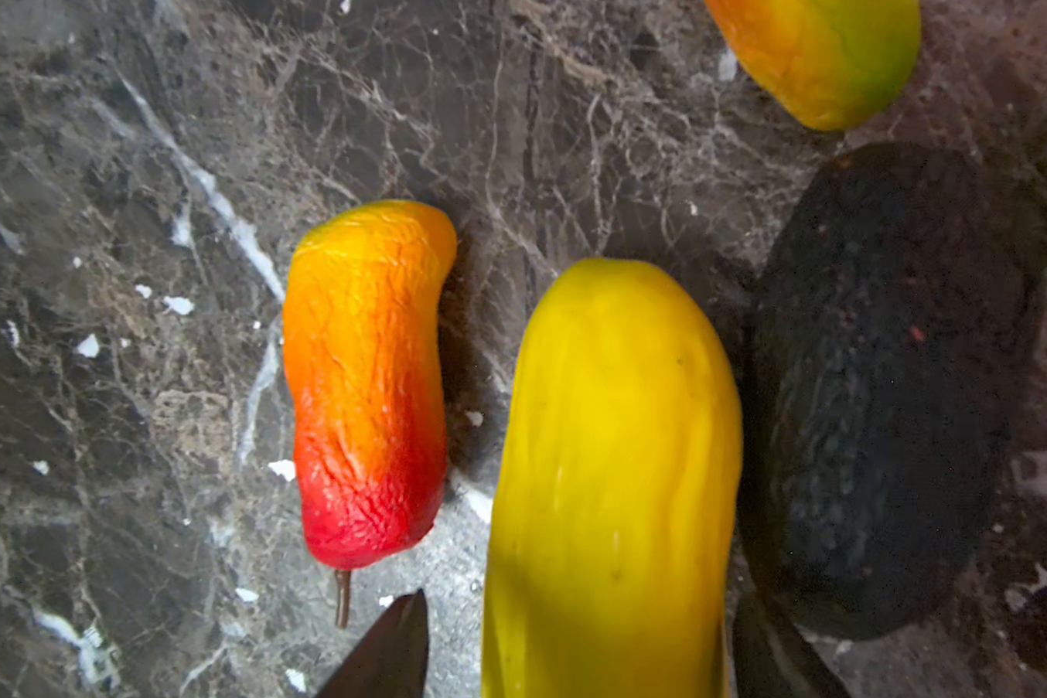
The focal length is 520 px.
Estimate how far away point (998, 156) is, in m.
0.131
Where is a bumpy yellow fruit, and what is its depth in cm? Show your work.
Position in the image: (621, 465)
Edge pixels: (494, 513), (732, 525)
Size in the image = sqrt((732 - 494)^2 + (525 - 513)^2) = 238 px
True size: about 4.5 cm
Depth = focal length * true size / size in the image = 520 * 4.5 / 238 = 9.8 cm
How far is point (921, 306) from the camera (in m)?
0.095
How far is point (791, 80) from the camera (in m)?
0.113
